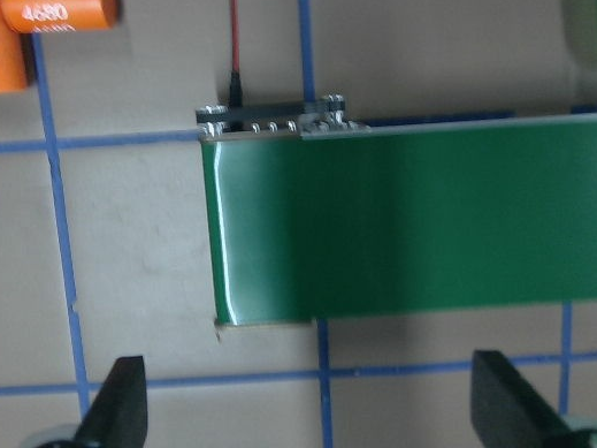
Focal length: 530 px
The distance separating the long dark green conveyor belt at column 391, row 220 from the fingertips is 25.7 cm.
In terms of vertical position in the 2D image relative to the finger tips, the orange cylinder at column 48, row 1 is further up.
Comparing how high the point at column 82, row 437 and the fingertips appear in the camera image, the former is lower.
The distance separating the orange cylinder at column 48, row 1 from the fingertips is 36.1 cm.
